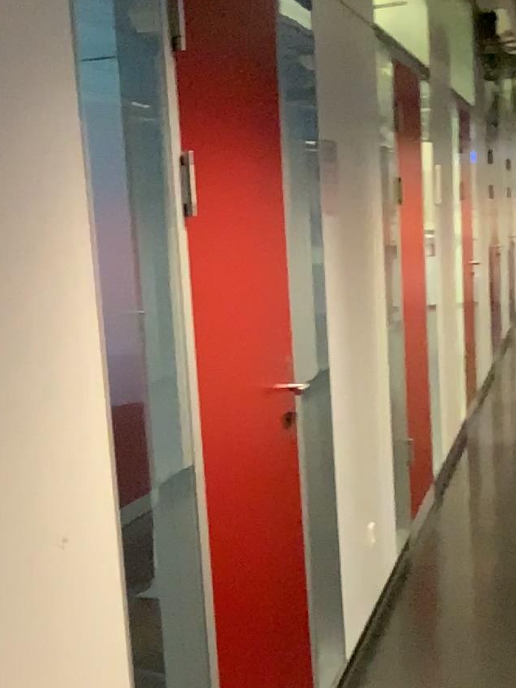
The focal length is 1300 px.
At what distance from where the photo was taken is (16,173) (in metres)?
1.77

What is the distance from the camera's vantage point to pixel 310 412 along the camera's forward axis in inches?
146

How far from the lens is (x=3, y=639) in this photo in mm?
1652

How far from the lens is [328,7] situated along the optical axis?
164 inches

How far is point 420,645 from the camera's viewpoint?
448cm

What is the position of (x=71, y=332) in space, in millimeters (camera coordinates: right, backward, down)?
(-284, -1980, -18)

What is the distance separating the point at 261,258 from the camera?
3.26 m

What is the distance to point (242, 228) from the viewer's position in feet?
9.99

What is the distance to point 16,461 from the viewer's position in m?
1.72

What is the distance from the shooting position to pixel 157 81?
2.58 m
